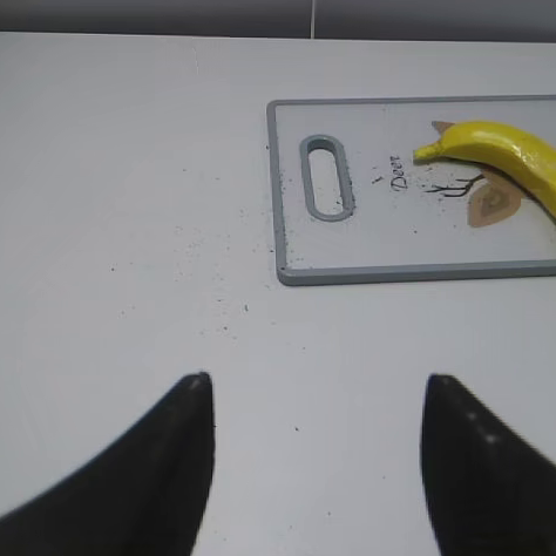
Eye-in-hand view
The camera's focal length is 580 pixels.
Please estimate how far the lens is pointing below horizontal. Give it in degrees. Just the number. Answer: 51
